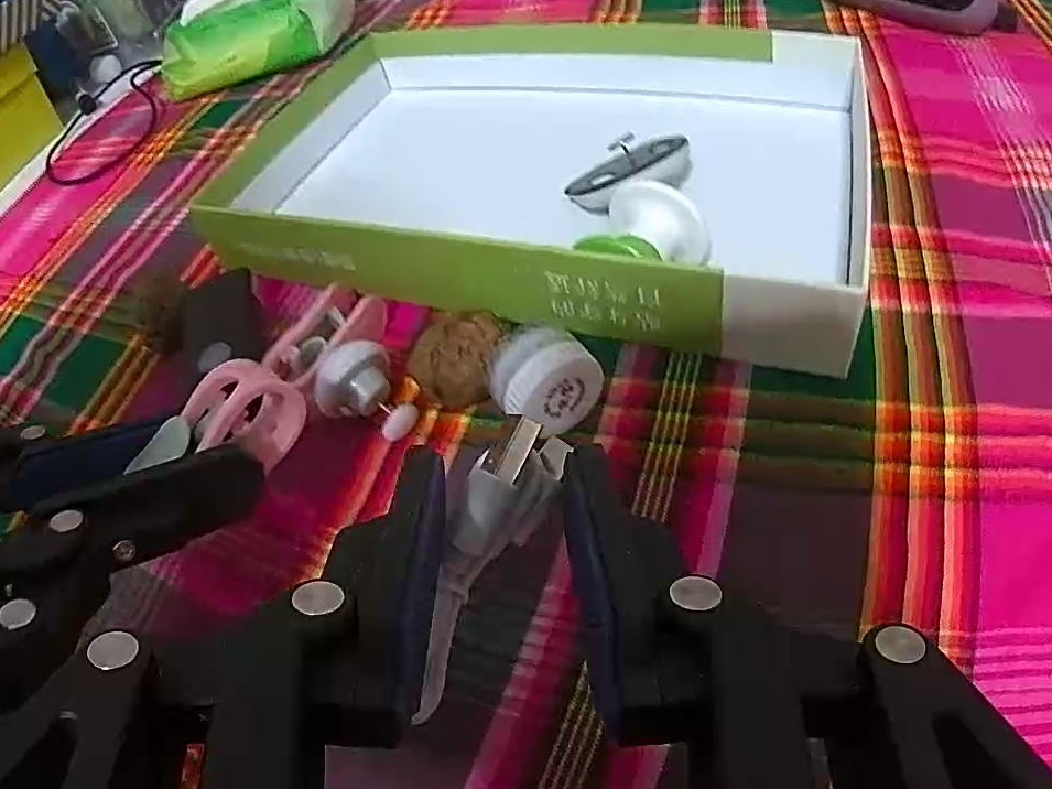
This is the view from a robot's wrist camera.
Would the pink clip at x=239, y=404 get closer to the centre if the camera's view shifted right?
No.
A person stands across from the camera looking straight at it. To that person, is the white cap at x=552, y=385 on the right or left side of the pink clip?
Left.
